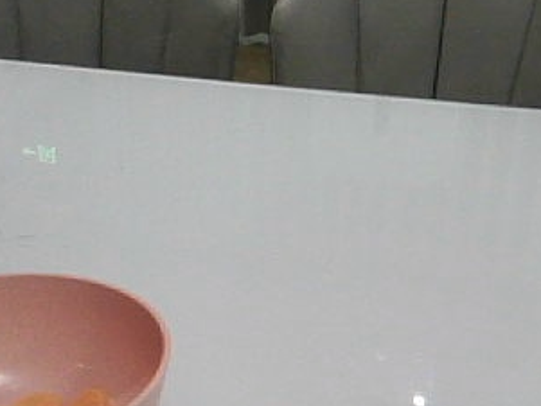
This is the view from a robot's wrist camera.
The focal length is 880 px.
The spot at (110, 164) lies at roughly 70.6 centimeters from the camera.
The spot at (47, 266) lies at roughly 54.6 centimeters from the camera.
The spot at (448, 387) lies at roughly 44.2 centimeters from the camera.
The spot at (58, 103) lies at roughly 83.9 centimeters from the camera.
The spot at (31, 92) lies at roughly 87.0 centimeters from the camera.
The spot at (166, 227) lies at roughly 60.3 centimeters from the camera.
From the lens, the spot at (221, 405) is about 42.2 centimeters away.
